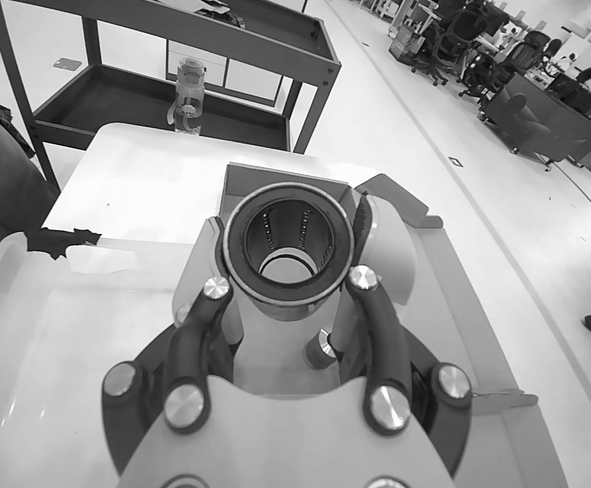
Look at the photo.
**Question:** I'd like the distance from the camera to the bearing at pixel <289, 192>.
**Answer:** About 0.4 ft

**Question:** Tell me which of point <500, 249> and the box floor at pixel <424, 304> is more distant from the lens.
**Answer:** Point <500, 249>

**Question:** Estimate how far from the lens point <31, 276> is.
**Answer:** About 1.1 ft

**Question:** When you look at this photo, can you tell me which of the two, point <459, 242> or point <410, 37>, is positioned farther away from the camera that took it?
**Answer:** Point <410, 37>

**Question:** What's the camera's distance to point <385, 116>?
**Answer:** About 7.6 ft

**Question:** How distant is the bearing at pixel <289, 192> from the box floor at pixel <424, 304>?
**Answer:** About 1.4 ft

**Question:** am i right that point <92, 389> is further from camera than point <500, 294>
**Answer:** No

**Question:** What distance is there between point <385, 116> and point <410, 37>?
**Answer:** About 7.2 ft

